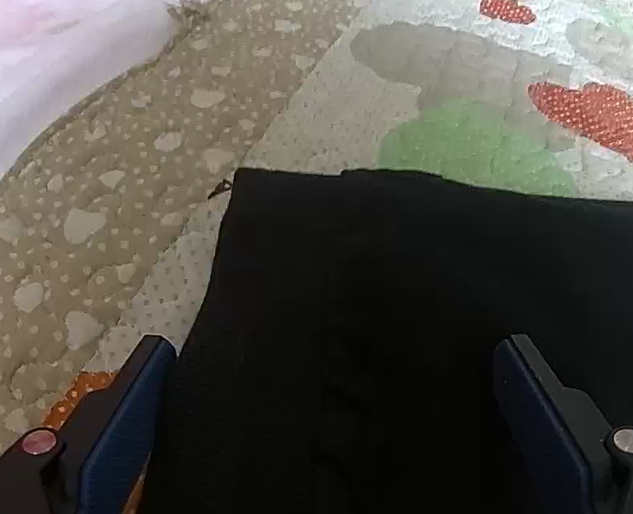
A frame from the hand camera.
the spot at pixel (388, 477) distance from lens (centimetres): 11.0
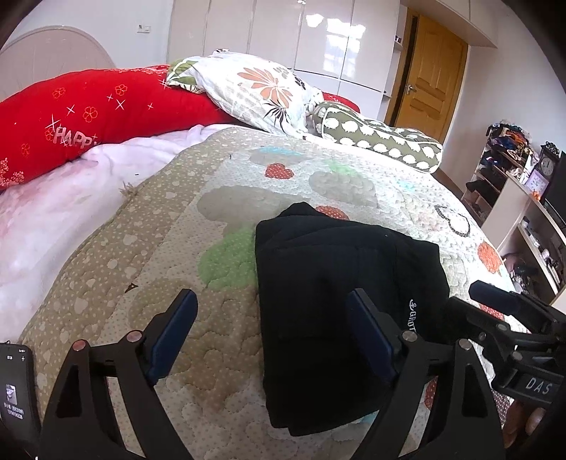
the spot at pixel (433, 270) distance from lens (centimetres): 16.9
